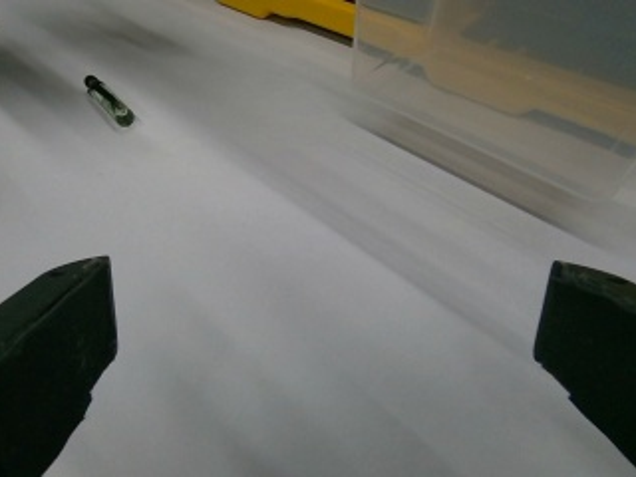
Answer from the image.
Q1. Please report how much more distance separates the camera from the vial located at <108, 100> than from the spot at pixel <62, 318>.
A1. ~16.9 cm.

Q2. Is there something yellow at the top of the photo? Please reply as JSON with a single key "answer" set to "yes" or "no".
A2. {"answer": "yes"}

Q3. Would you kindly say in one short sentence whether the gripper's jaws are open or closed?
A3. The gripper's jaws are open.

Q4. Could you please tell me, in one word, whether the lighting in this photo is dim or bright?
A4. Dim

